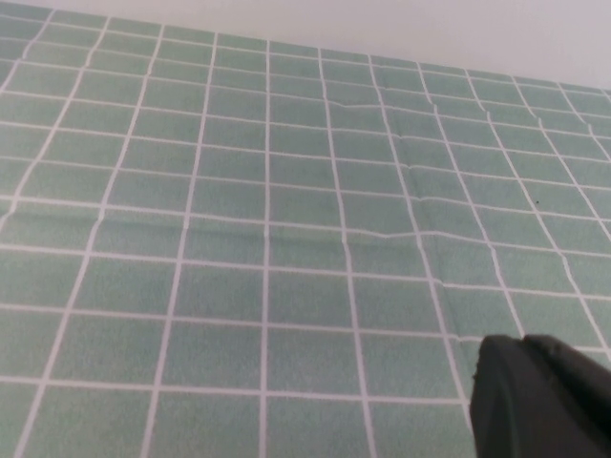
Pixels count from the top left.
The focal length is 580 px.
The point at <555, 382> vs the point at <383, 35>: is the first one nearer the camera?
A) No
B) Yes
-> B)
Along the viewing direction, how far away is the point at <520, 139>?
A) 20.9 inches
B) 43.6 inches
-> A)
Say how far the point at <205, 38> is from the point at <555, 382>.
A) 33.5 inches
B) 21.9 inches
-> B)
